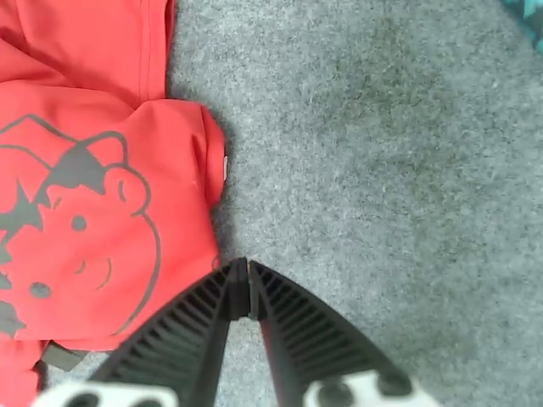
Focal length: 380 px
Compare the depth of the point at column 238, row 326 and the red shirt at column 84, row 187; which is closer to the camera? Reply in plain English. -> Of the red shirt at column 84, row 187 and the point at column 238, row 326, the one nearer the lens is the red shirt at column 84, row 187.
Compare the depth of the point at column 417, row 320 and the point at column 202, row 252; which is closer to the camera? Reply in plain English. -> Of the point at column 202, row 252 and the point at column 417, row 320, the one nearer the lens is the point at column 202, row 252.
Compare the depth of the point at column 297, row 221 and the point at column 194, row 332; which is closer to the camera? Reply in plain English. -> Of the point at column 194, row 332 and the point at column 297, row 221, the one nearer the lens is the point at column 194, row 332.
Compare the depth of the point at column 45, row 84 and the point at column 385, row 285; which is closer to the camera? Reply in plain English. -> Of the point at column 385, row 285 and the point at column 45, row 84, the one nearer the lens is the point at column 45, row 84.
